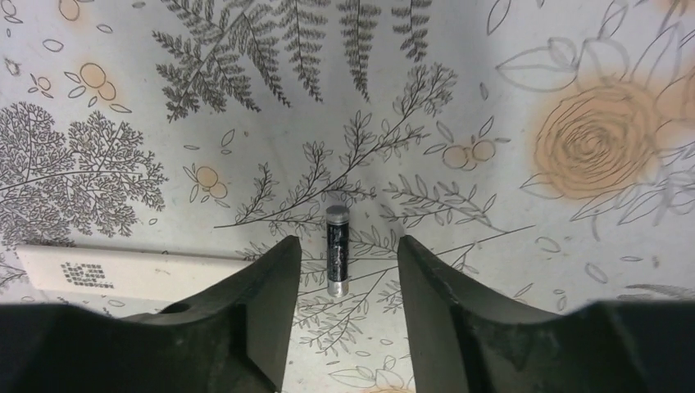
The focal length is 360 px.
Q1. If the camera were centred on the white strip and should pan to centre the battery at (336, 212), which pan direction would be an error, left or right?
A1. Left

Q2. Imagine showing someone this image flipped left-to-right; which object would they see farther left, the battery at (336, 212) or the white strip?
A2. The battery

